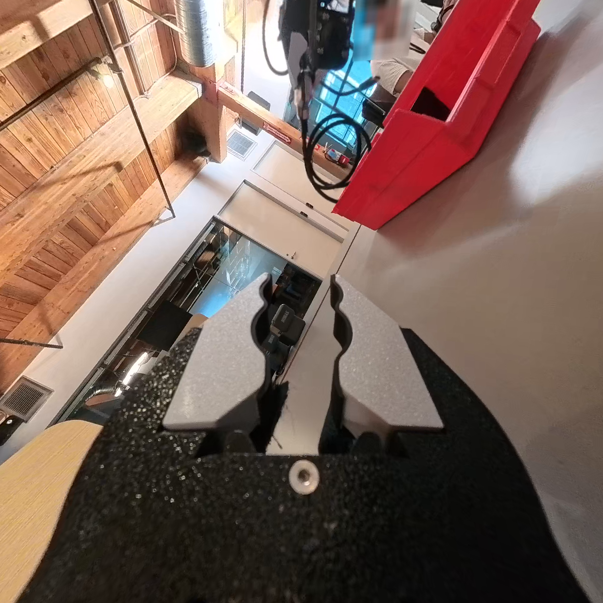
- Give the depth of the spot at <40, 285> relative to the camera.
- about 319.3 cm
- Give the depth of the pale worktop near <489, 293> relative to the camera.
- about 16.2 cm
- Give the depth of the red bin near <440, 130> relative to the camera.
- about 26.6 cm
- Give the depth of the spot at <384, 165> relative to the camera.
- about 33.9 cm
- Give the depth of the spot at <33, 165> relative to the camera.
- about 243.5 cm
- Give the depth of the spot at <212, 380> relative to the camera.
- about 7.3 cm
